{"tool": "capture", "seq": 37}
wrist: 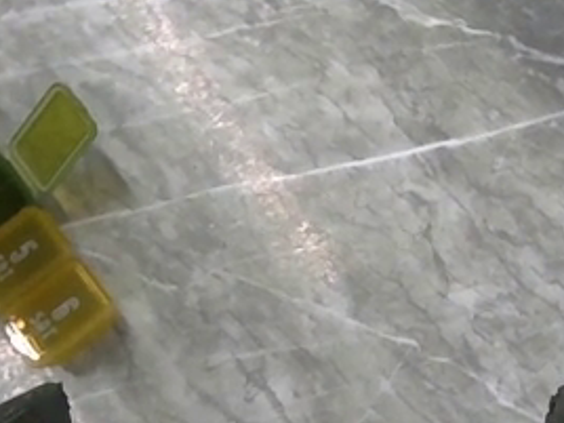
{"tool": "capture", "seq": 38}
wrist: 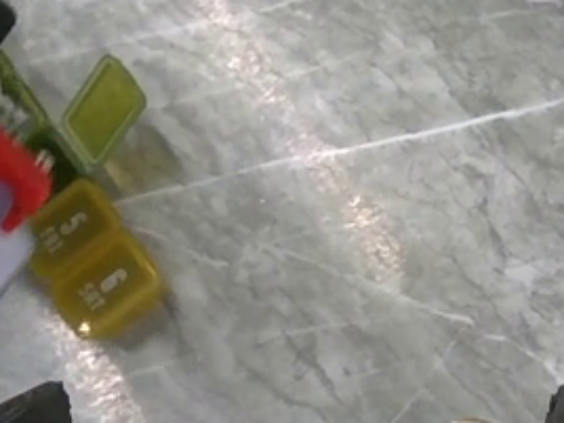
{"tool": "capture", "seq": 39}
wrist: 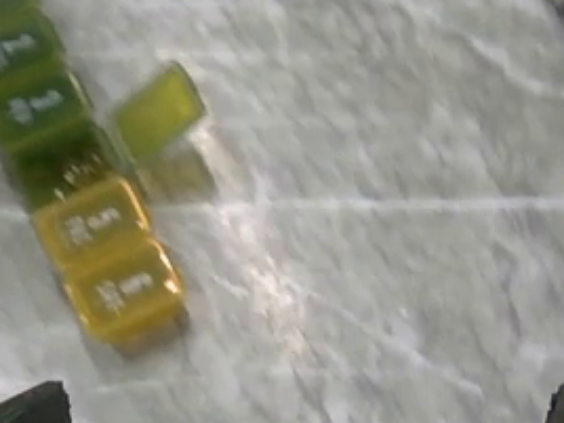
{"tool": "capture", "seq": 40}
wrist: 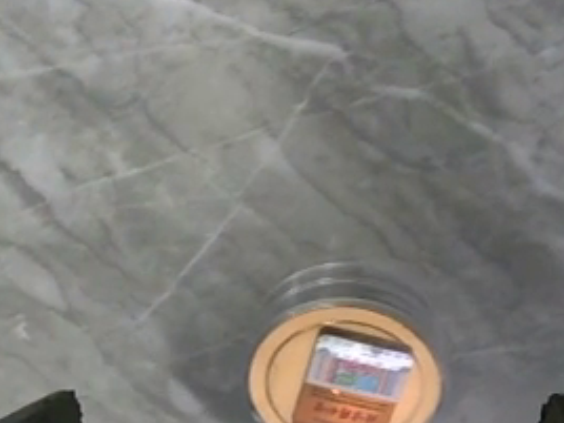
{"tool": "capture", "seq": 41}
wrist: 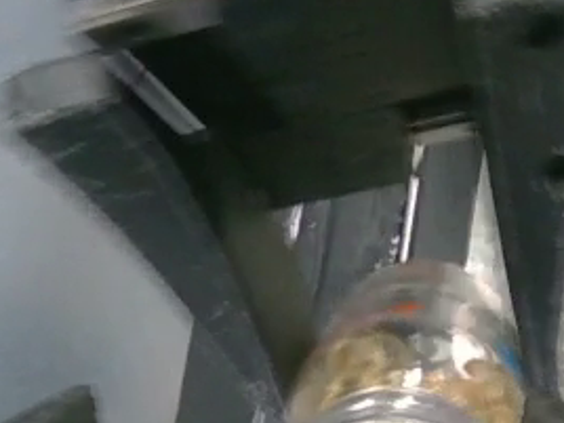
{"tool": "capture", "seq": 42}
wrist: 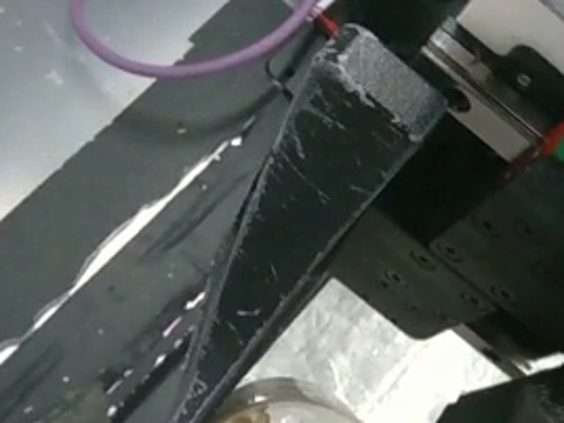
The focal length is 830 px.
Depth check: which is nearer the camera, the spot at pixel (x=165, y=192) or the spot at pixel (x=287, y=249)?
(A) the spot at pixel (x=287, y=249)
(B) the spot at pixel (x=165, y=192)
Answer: (A) the spot at pixel (x=287, y=249)
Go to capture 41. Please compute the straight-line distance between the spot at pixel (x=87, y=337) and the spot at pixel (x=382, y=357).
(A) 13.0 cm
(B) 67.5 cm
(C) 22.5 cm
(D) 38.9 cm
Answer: (D) 38.9 cm
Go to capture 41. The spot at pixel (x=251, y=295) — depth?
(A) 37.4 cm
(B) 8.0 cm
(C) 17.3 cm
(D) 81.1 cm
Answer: (C) 17.3 cm
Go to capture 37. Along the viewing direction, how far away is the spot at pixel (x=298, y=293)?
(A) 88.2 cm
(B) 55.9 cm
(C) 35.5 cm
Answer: (C) 35.5 cm
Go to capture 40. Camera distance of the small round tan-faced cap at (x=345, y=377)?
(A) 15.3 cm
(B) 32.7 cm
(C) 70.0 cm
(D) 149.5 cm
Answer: (A) 15.3 cm
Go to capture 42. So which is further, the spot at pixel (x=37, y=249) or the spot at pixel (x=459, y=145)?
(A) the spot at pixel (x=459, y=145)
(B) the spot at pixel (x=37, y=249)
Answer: (B) the spot at pixel (x=37, y=249)
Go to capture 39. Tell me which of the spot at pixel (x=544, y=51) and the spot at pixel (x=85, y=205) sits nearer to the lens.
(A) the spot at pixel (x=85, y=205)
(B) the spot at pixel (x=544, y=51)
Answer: (A) the spot at pixel (x=85, y=205)
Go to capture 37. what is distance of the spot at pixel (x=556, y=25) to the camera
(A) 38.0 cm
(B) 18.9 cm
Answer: (A) 38.0 cm
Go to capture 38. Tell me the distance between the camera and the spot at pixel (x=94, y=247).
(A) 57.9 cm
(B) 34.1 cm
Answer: (B) 34.1 cm
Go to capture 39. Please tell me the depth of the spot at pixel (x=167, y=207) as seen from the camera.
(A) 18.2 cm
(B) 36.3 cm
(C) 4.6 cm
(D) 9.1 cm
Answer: (B) 36.3 cm
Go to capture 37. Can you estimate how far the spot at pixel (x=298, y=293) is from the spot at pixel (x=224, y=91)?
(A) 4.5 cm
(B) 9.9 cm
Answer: (B) 9.9 cm
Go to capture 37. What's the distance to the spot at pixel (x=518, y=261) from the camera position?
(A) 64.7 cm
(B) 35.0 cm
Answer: (B) 35.0 cm
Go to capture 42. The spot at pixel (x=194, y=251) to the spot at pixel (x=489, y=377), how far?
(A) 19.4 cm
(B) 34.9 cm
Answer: (A) 19.4 cm
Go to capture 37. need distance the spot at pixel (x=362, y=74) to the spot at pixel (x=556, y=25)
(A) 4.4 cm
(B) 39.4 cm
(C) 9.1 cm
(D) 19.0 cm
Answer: (C) 9.1 cm
